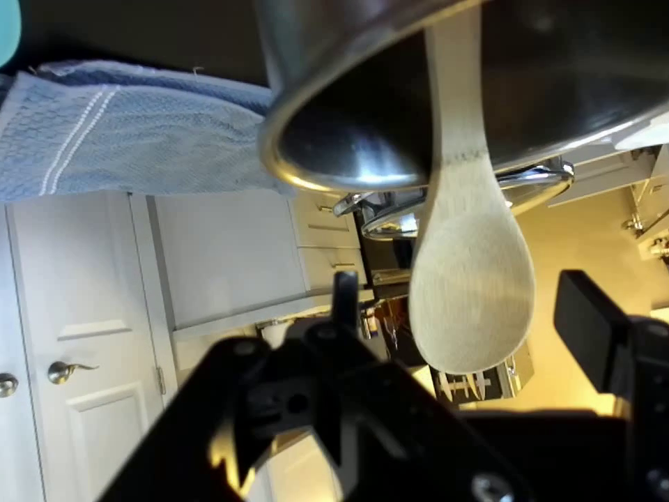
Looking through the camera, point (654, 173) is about 1.74 metres away.
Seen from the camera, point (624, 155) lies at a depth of 2.05 metres.
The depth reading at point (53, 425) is 1.64 metres.
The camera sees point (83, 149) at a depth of 0.46 metres.
